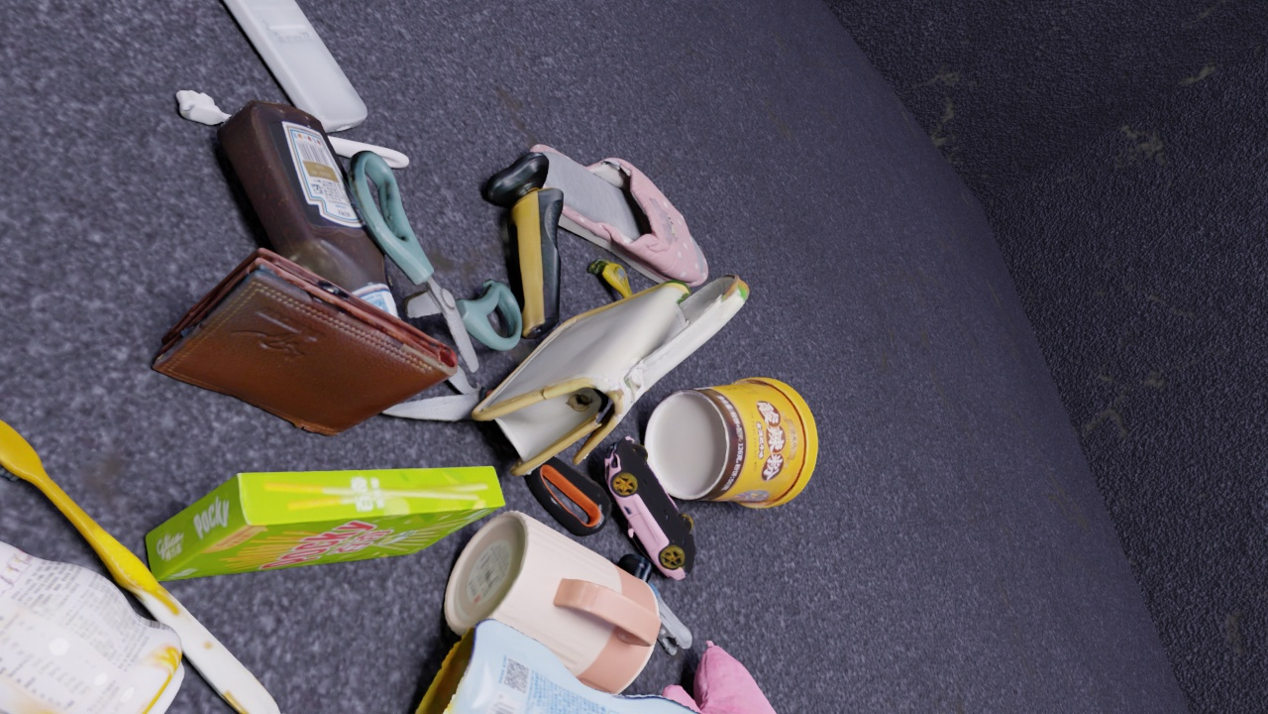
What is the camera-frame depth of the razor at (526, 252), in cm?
75.7
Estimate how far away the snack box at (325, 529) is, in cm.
46.3
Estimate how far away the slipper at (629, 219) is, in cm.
91.8
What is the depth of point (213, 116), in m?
0.62
